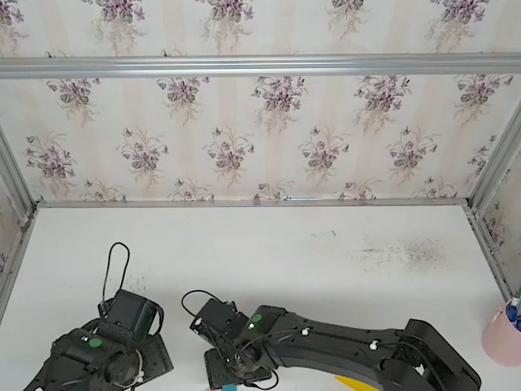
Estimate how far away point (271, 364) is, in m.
0.654
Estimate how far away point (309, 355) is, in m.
0.597
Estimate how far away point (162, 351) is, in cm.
77.1
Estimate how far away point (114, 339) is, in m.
0.639
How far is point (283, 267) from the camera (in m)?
1.095
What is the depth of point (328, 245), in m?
1.149
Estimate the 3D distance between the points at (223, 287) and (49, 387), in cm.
60.5
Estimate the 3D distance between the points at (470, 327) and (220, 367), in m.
0.533
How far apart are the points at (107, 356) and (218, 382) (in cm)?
27.7
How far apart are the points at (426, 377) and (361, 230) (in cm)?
65.9
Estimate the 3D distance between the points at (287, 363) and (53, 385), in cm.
29.3
